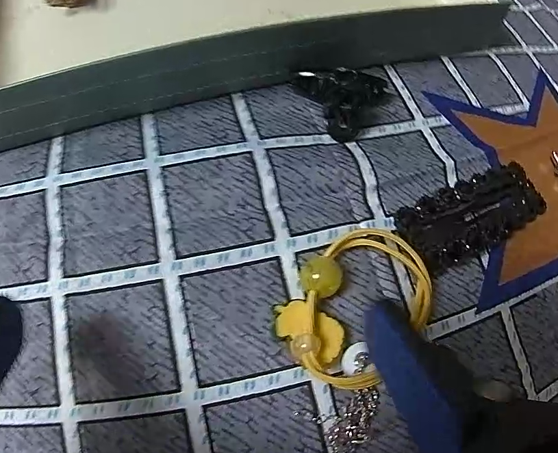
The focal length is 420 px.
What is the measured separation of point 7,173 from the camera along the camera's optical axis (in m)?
0.142

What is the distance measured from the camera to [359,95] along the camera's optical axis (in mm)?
170

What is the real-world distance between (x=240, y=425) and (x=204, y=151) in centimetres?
9.9

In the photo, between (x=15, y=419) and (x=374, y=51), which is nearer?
(x=15, y=419)

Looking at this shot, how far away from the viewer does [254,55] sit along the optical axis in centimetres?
15.6

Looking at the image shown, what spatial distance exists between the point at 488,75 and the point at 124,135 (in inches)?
7.54

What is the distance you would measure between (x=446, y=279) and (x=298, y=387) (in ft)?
0.218

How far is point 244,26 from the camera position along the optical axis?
0.630 ft

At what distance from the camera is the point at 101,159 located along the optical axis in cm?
15.1

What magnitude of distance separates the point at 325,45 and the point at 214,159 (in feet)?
0.225

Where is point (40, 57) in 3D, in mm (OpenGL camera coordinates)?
(-115, 82, -170)

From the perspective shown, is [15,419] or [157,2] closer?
[15,419]

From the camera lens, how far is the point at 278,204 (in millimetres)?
152

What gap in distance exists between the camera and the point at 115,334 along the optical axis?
0.125m

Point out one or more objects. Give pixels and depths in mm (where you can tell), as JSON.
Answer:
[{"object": "small silver chain", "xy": [353, 417]}, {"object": "green tray", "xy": [188, 81], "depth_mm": 157}, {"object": "bench", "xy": [119, 233], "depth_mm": 139}, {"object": "yellow hair tie", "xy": [353, 294]}, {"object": "black beaded hair clip", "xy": [469, 221], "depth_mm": 153}]

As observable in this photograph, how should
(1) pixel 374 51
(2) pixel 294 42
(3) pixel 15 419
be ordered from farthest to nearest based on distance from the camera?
(1) pixel 374 51 > (2) pixel 294 42 > (3) pixel 15 419

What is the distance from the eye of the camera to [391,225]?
0.509 ft

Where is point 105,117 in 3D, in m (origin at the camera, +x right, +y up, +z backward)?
(-0.069, 0.044, -0.156)
